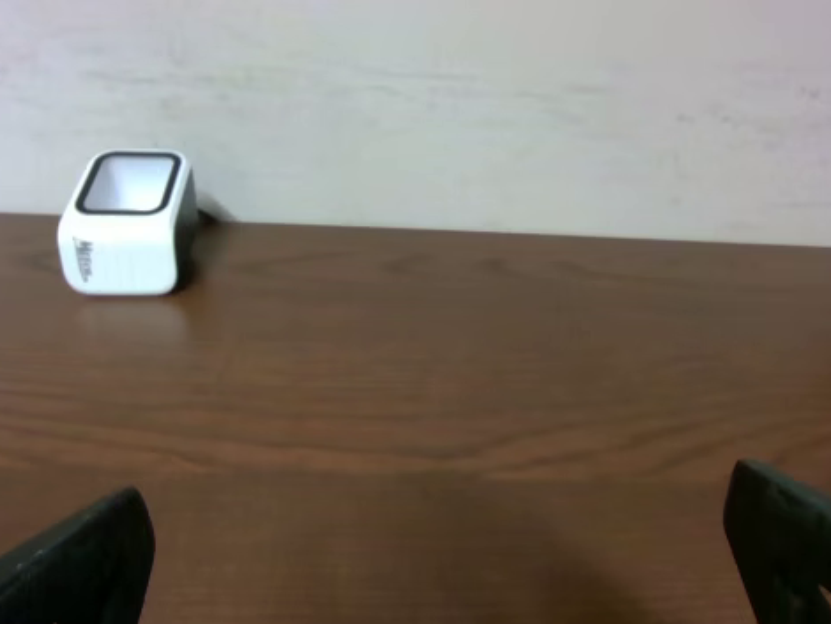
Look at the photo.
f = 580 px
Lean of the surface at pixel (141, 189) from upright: 68 deg
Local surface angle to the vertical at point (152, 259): 2 deg
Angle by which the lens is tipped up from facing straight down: 59 deg
